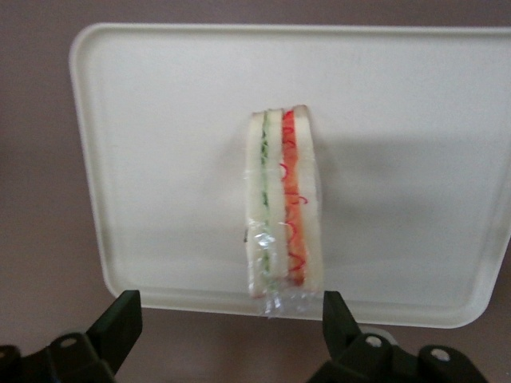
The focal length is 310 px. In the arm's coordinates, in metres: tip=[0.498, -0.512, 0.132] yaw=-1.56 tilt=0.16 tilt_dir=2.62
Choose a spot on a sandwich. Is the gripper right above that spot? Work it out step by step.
Sandwich: at (283, 199)
Going straight down, the gripper lands at: (242, 260)
Gap right in the picture ~ 0.025 m
Gap up in the picture ~ 0.038 m
Picture right, in the arm's axes = (cos(yaw), sin(yaw)) = (cos(-1.56), sin(-1.56)) = (0.011, -1.000)
Picture up, in the arm's axes = (-sin(yaw), cos(yaw)) = (1.000, 0.011)
Move = gap right * picture right + gap up * picture up = 0.025 * (0.011, -1.000) + 0.038 * (1.000, 0.011) = (0.038, -0.025) m
Target = tip + move = (0.498, -0.512) + (0.038, -0.025) = (0.536, -0.537) m
Length of the move = sqrt(0.038**2 + (-0.025)**2) = 0.045 m
Lined up (within 0.02 m)? 0.045 >= 0.02, so no
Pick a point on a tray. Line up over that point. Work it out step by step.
Tray: at (160, 160)
Going straight down, the gripper lands at: (242, 260)
Gap right in the picture ~ -0.087 m
Gap up in the picture ~ 0.046 m
Picture right, in the arm's axes = (cos(yaw), sin(yaw)) = (cos(-1.56), sin(-1.56)) = (0.011, -1.000)
Picture up, in the arm's axes = (-sin(yaw), cos(yaw)) = (1.000, 0.011)
Move = gap right * picture right + gap up * picture up = -0.087 * (0.011, -1.000) + 0.046 * (1.000, 0.011) = (0.045, 0.088) m
Target = tip + move = (0.498, -0.512) + (0.045, 0.088) = (0.543, -0.424) m
Length of the move = sqrt(0.045**2 + 0.088**2) = 0.099 m
Lined up before the move (within 0.02 m)? 0.099 >= 0.02, so no
